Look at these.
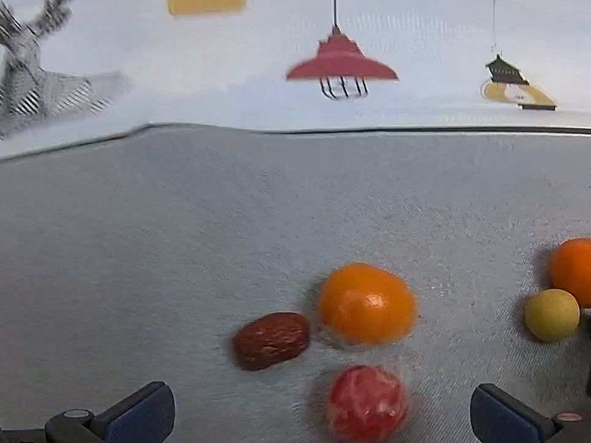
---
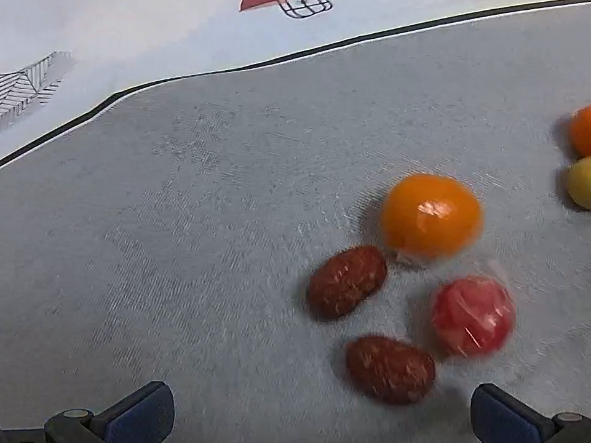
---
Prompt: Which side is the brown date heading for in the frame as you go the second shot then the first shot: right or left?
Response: left

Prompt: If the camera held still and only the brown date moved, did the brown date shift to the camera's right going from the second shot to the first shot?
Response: no

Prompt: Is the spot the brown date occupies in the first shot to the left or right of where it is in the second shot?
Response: left

